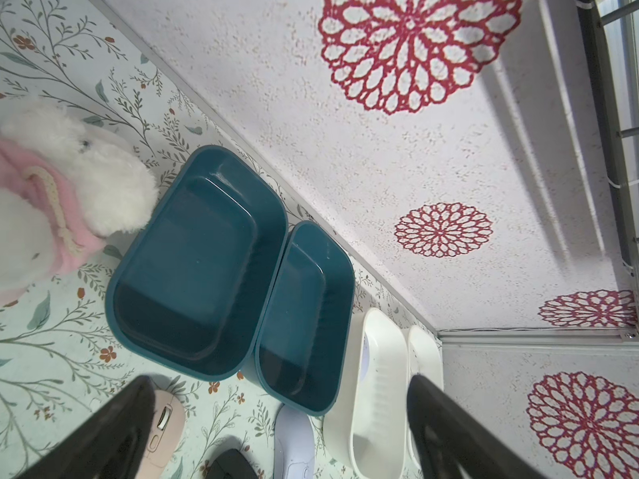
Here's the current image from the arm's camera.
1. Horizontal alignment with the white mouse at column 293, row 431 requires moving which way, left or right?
right
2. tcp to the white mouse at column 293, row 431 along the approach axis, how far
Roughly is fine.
0.16 metres
